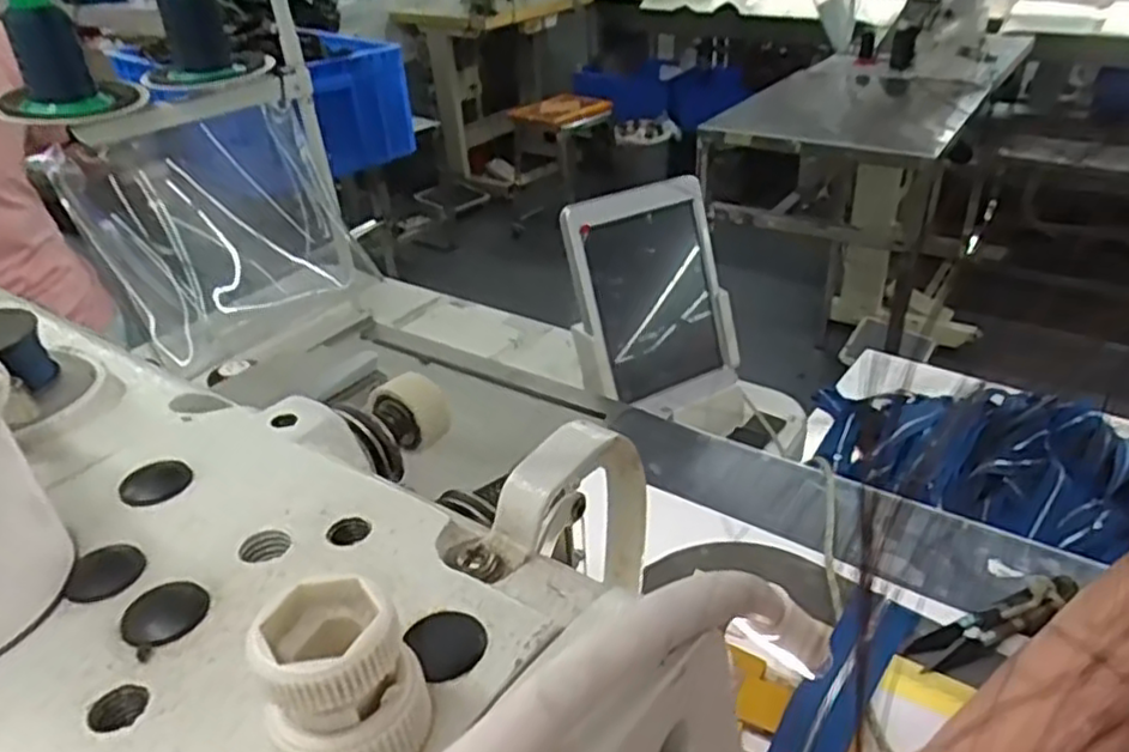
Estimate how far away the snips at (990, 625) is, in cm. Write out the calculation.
Endpoints: (909, 657), (1070, 577)
Physical span ≈ 10.0 cm
Span in the image = √((1070 − 909)² + (657 − 577)²) = 180 px
Focal length ≈ 790 px
Distance from the camera = focal length × physical span ÷ span in the image = 790 × 10.0 ÷ 180 = 43.9 cm
